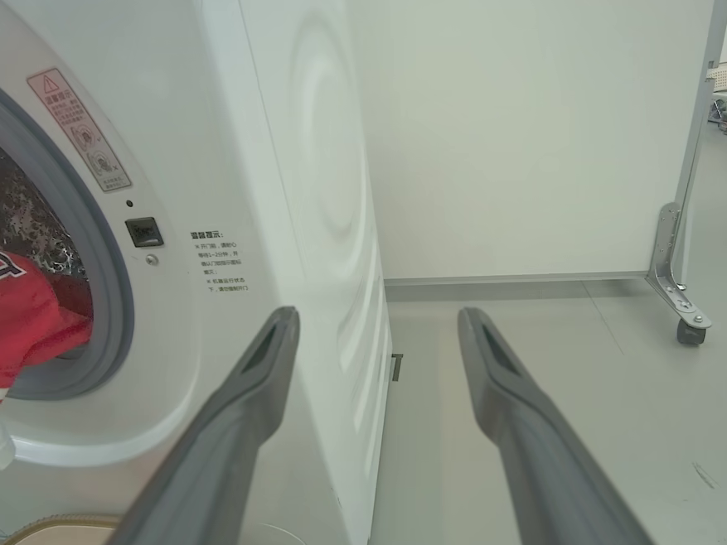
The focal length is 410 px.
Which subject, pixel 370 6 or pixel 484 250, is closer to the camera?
pixel 370 6

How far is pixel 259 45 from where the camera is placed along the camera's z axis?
284 millimetres

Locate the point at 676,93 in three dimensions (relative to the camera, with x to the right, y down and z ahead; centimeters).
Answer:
(57.7, -33.2, 76.7)

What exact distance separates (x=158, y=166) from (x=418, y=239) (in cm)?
74.0

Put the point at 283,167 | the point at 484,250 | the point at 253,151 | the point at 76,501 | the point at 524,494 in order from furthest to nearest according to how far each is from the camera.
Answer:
the point at 484,250 > the point at 76,501 > the point at 283,167 > the point at 253,151 > the point at 524,494

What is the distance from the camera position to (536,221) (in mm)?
900

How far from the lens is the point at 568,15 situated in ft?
2.441

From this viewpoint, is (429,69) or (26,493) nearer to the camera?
(26,493)

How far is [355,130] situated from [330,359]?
0.368 meters

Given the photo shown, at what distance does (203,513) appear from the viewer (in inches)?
2.21

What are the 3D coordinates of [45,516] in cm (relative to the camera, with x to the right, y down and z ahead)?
(-42.2, 32.0, 48.6)

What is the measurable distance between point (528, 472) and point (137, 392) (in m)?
0.411

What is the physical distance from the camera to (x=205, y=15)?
0.734 feet

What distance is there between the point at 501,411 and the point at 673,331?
984 mm

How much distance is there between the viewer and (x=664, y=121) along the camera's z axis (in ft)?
2.589

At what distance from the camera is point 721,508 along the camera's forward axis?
501 mm

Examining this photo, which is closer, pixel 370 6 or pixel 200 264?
pixel 200 264

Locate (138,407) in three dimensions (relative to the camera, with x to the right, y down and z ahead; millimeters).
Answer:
(-228, 135, 391)

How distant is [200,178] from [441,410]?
2.034 ft

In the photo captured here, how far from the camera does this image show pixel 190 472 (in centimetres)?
6.2

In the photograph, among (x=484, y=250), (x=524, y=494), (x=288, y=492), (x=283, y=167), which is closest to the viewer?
(x=524, y=494)

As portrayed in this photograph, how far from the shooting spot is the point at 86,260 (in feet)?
1.028

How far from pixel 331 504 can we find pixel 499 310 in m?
0.725
